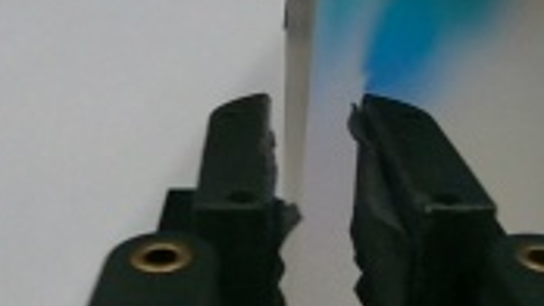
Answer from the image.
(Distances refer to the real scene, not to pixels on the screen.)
How far is it from the point at column 476, row 17 over to the point at column 414, row 226? Roughly is fine.
Answer: 52 mm.
Does the point at column 126, row 282 appear closer to the camera than the point at column 476, row 17 in this picture? Answer yes or no.
Answer: Yes.
Compute the norm of the vector from the point at column 229, row 260 to the point at column 126, row 282. Roughly is fine.
Answer: 15 mm.
Is it the case that the point at column 70, row 163 is closer to the camera than the point at column 229, row 260? Answer yes or no.
Answer: No.
How much distance lies between the point at column 70, row 163 and the point at column 501, row 266, point to point? Roughly is fine.
Answer: 258 mm.
Say the depth of the point at column 232, row 241. Roughly is fine.
Answer: 81 mm.
Give the depth of the point at column 414, row 226 relative to the camera. Roughly is fine.
Answer: 84 mm.
camera to the point at column 501, row 266 distance pls
Roughly is fine.
Answer: 75 mm.
